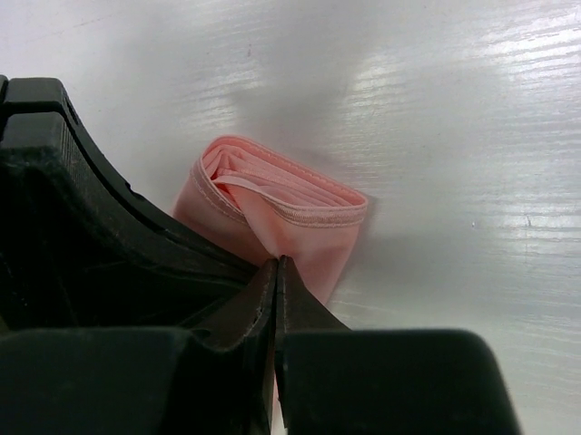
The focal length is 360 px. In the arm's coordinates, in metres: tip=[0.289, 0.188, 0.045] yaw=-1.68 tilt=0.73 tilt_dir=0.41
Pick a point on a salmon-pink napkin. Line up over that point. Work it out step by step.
Salmon-pink napkin: at (259, 204)
Where the gripper would land: (298, 251)
Offset right in the picture ≈ -0.007 m
Offset up in the picture ≈ 0.026 m
Picture right, in the arm's axes = (cos(yaw), sin(yaw)) = (cos(-1.68), sin(-1.68)) = (-0.109, -0.994)
Picture up, in the arm's axes = (-sin(yaw), cos(yaw)) = (0.994, -0.109)
Move = offset right × picture right + offset up × picture up = -0.007 × (-0.109, -0.994) + 0.026 × (0.994, -0.109) = (0.027, 0.004) m
Target = tip + move = (0.289, 0.188) + (0.027, 0.004) = (0.316, 0.192) m
Distance to move = √(0.027² + 0.004²) = 0.027 m
Lined up before moving (within 0.02 m)? 0.027 ≥ 0.02, so no
